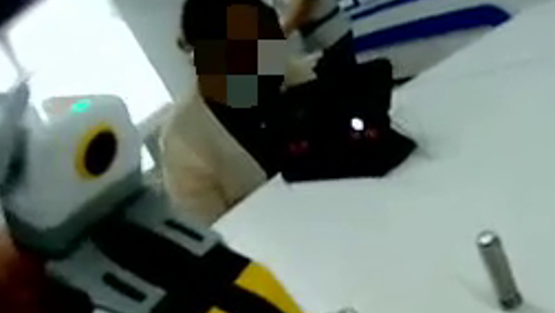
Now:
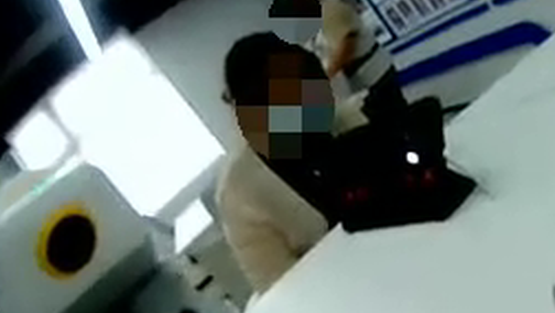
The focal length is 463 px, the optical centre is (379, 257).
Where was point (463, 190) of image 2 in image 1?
[403, 150]
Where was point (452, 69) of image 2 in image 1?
[409, 41]
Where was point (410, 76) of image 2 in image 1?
[366, 42]
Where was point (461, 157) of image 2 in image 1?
[405, 120]
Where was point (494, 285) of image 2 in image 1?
[422, 238]
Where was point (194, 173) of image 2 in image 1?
[141, 117]
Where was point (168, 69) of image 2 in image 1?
[127, 11]
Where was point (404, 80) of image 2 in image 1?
[359, 46]
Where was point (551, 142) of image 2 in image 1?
[494, 115]
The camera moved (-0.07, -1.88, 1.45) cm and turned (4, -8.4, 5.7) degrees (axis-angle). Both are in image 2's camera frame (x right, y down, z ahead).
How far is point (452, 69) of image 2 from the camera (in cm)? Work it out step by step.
Match in image 1: (409, 41)
Lens distortion: too large to triangulate
Estimated depth ≈ 327.2 cm
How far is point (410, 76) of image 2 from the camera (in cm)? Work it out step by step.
Match in image 1: (366, 42)
Lens distortion: too large to triangulate
Estimated depth ≈ 374.6 cm
